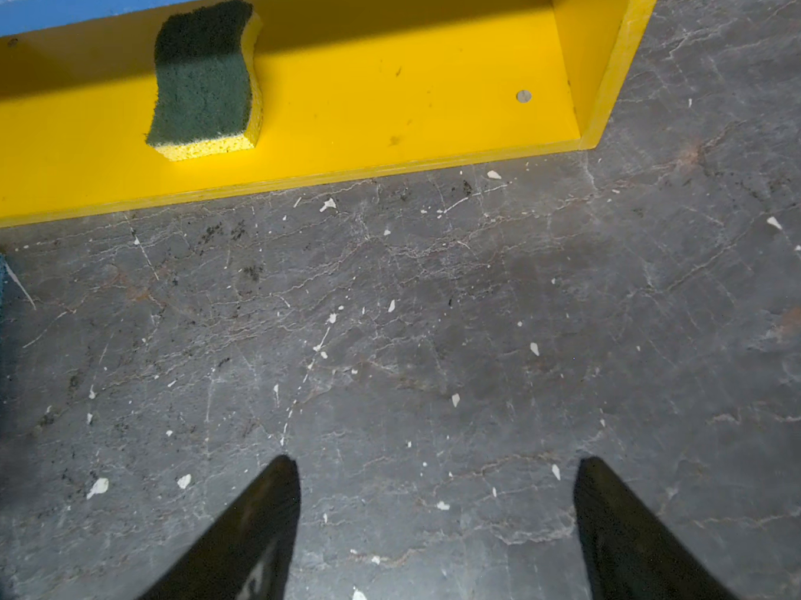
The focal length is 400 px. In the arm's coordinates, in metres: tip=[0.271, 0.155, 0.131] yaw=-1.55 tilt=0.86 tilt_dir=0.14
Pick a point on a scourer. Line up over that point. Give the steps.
Scourer: at (209, 102)
Where the gripper would land: (465, 443)
Error right in the image: about -0.160 m
Error up in the image: about 0.194 m
Image right, in the arm's axes = (cos(yaw), sin(yaw)) = (cos(-1.55), sin(-1.55)) = (0.021, -1.000)
Image up, in the arm's axes = (-sin(yaw), cos(yaw)) = (1.000, 0.021)
Move = error right * image right + error up * image up = -0.160 * (0.021, -1.000) + 0.194 * (1.000, 0.021) = (0.191, 0.164) m
New position = tip + move = (0.271, 0.155) + (0.191, 0.164) = (0.462, 0.319) m
Length of the move = sqrt(0.191^2 + 0.164^2) = 0.252 m
Lined up before the move (within 0.02 m)? 0.252 >= 0.02, so no
